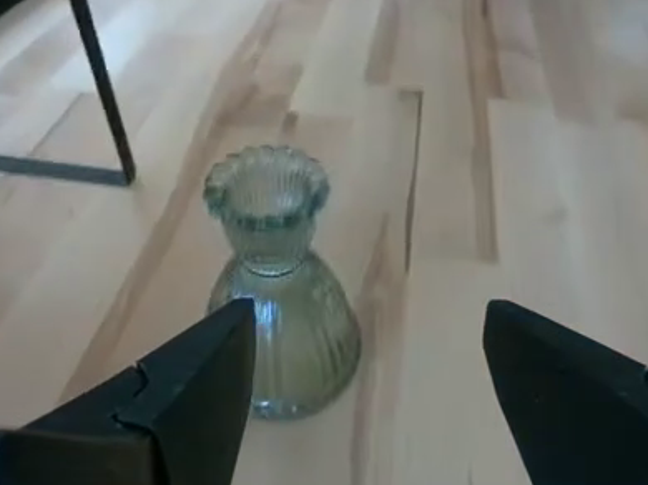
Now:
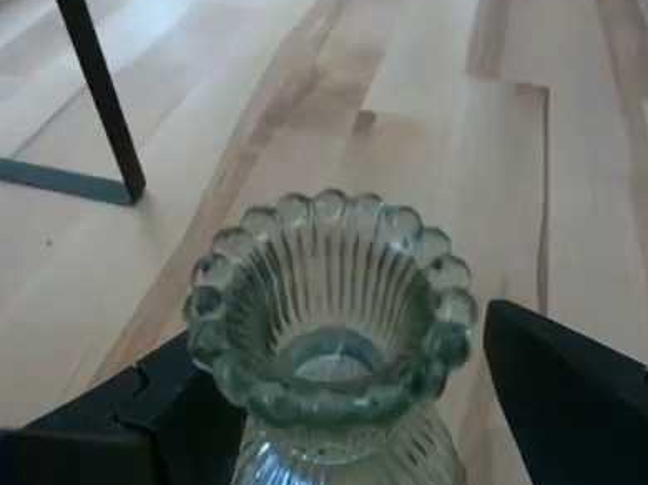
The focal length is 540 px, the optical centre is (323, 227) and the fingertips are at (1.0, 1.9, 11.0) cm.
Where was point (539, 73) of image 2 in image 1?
[418, 80]
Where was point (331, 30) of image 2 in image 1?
[263, 52]
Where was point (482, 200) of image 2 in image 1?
[372, 169]
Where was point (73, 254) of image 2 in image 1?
[85, 228]
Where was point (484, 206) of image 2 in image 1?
[373, 173]
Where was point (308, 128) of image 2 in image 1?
[250, 125]
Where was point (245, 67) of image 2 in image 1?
[197, 84]
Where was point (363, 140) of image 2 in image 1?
[290, 132]
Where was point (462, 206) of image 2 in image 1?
[357, 174]
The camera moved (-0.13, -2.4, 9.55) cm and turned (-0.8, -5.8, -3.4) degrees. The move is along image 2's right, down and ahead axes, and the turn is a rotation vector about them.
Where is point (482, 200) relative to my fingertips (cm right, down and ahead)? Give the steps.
In image 1: (372, 169)
Lens distortion: small
Without the rotation = (372, 169) rotated by (0.8, 5.8, 3.4) degrees = (432, 165)
Disparity in x = 432 - 482 = -50 px
Pixels from centre = 432 - 323 = 109 px
Depth = (focal length * move right - pixels from centre * move ahead) / disparity = (540 * (-0.13) - 109 * 9.55) / (-50) = (-70.2 - 1040.95) / (-50) = -1111.15 / (-50) = 22.2 cm
Right of the camera = (x - centre x) * depth / focal length = (482 - 323) * 22.2 / 540 = 6.5 cm
Down from the camera = (y - centre y) * depth / focal length = (200 - 227) * 22.2 / 540 = -1.1 cm
Offset = (right, down, depth) - fingertips = (6.5, -1.1, 22.2) - (1.0, 1.9, 11.0) = (5.5, -3.0, 11.2) cm
Between the fingers? no
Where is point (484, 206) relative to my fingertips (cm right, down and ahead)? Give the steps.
In image 1: (373, 173)
Lens distortion: small
Without the rotation = (373, 173) rotated by (0.8, 5.8, 3.4) degrees = (432, 169)
Disparity in x = 432 - 484 = -52 px
Pixels from centre = 432 - 323 = 109 px
Depth = (focal length * move right - pixels from centre * move ahead) / disparity = (540 * (-0.13) - 109 * 9.55) / (-52) = (-70.2 - 1040.95) / (-52) = -1111.15 / (-52) = 21.4 cm
Right of the camera = (x - centre x) * depth / focal length = (484 - 323) * 21.4 / 540 = 6.4 cm
Down from the camera = (y - centre y) * depth / focal length = (206 - 227) * 21.4 / 540 = -0.8 cm
Offset = (right, down, depth) - fingertips = (6.4, -0.8, 21.4) - (1.0, 1.9, 11.0) = (5.4, -2.7, 10.4) cm
Between the fingers? no
